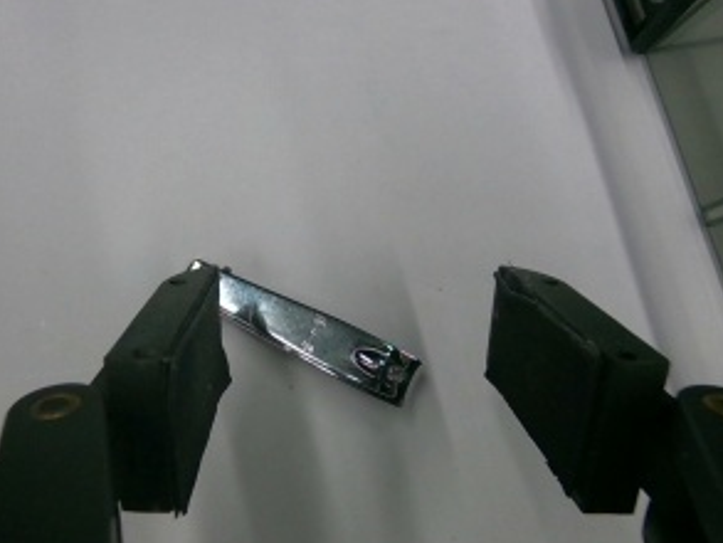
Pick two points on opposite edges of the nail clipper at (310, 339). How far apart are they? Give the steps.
Actual span ≈ 1.1 cm
Endpoints: (301, 358), (323, 314)
Span in pixels = sqrt((323 - 301)^2 + (358 - 314)^2) = 49 px
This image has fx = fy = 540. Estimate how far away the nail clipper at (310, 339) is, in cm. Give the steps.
Distance = focal length * actual span / span in pixels = 540 * 1.1 / 49 = 12.1 cm
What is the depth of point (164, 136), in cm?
13.4
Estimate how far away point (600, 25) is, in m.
0.146
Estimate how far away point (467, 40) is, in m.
0.143
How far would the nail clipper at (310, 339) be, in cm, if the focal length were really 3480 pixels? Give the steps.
Distance = focal length * actual span / span in pixels = 3480 * 1.1 / 49 = 78.1 cm
